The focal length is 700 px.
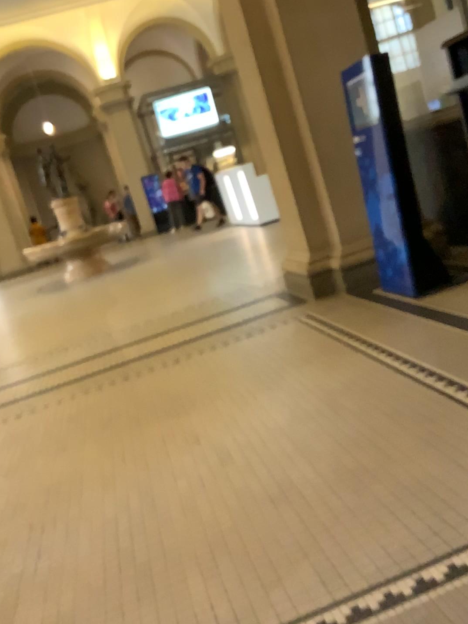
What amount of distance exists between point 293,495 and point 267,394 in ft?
3.39

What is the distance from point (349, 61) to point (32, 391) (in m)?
2.96

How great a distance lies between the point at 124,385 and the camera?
4.24 meters

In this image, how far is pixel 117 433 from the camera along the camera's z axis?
330 cm

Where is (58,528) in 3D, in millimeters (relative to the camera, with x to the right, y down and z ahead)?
(-597, 736, 2459)

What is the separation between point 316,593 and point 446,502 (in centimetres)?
45

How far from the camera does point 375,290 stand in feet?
14.8

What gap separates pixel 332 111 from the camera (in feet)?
14.8

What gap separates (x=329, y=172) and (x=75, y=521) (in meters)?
2.97

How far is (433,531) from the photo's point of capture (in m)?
1.76

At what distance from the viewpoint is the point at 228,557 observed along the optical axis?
6.34ft

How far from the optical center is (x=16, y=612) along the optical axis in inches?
79.4

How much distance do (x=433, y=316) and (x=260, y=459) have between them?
4.99ft

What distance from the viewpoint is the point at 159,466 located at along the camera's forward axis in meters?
2.74

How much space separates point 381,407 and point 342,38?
106 inches

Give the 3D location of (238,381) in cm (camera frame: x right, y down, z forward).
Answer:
(2, 35, 353)

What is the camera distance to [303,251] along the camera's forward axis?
4.95 meters

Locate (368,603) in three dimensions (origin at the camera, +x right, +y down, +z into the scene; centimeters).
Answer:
(30, 64, 157)
